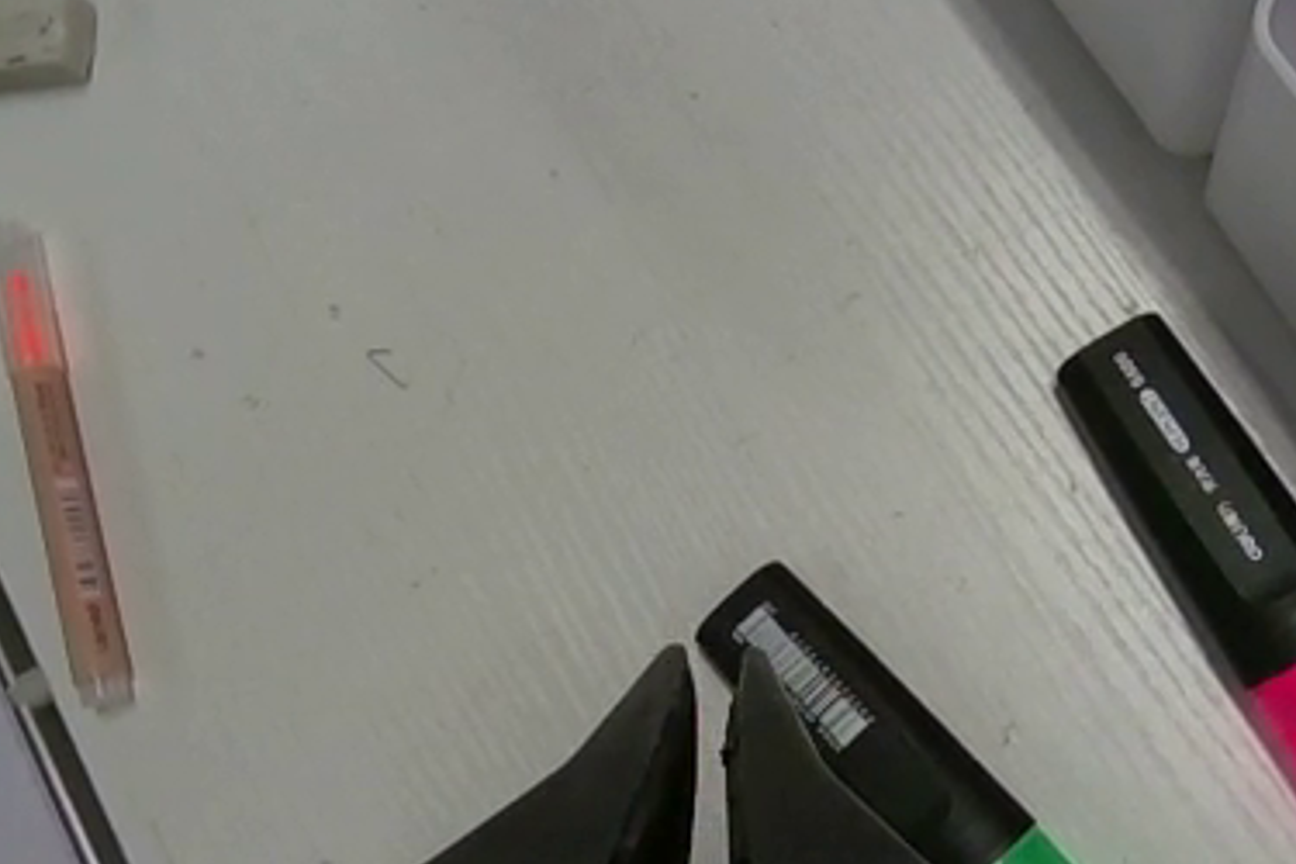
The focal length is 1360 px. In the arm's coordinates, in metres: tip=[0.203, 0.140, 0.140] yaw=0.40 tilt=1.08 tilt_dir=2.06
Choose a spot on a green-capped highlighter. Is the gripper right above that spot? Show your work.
Green-capped highlighter: pixel (879, 737)
Going straight down, the gripper lands at: (835, 726)
Error right in the picture ≈ 0.009 m
Error up in the picture ≈ -0.003 m
Picture right, in the arm's axes = (cos(yaw), sin(yaw)) = (cos(0.40), sin(0.40)) = (0.921, 0.389)
Picture up, in the arm's axes = (-sin(yaw), cos(yaw)) = (-0.389, 0.921)
Move = error right × picture right + error up × picture up = 0.009 × (0.921, 0.389) + (-0.003) × (-0.389, 0.921) = (0.009, 0.001) m
Target = tip + move = (0.203, 0.140) + (0.009, 0.001) = (0.212, 0.141) m
Distance to move = √(0.009² + 0.001²) = 0.009 m
Lined up (within 0.02 m)? 0.009 < 0.02, so yes
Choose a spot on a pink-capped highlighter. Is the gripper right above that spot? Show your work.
Pink-capped highlighter: pixel (1259, 571)
Going straight down, the gripper lands at: (835, 726)
Error right in the picture ≈ 0.079 m
Error up in the picture ≈ 0.028 m
Picture right, in the arm's axes = (cos(yaw), sin(yaw)) = (cos(0.40), sin(0.40)) = (0.921, 0.389)
Picture up, in the arm's axes = (-sin(yaw), cos(yaw)) = (-0.389, 0.921)
Move = error right × picture right + error up × picture up = 0.079 × (0.921, 0.389) + 0.028 × (-0.389, 0.921) = (0.062, 0.057) m
Target = tip + move = (0.203, 0.140) + (0.062, 0.057) = (0.265, 0.197) m
Distance to move = √(0.062² + 0.057²) = 0.084 m
Lined up (within 0.02 m)? 0.084 ≥ 0.02, so no
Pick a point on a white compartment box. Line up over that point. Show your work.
White compartment box: pixel (1235, 167)
Going straight down, the gripper lands at: (835, 726)
Error right in the picture ≈ 0.076 m
Error up in the picture ≈ 0.101 m
Picture right, in the arm's axes = (cos(yaw), sin(yaw)) = (cos(0.40), sin(0.40)) = (0.921, 0.389)
Picture up, in the arm's axes = (-sin(yaw), cos(yaw)) = (-0.389, 0.921)
Move = error right × picture right + error up × picture up = 0.076 × (0.921, 0.389) + 0.101 × (-0.389, 0.921) = (0.031, 0.123) m
Target = tip + move = (0.203, 0.140) + (0.031, 0.123) = (0.234, 0.263) m
Distance to move = √(0.031² + 0.123²) = 0.127 m
Lined up to begin with (within 0.02 m)? 0.127 ≥ 0.02, so no
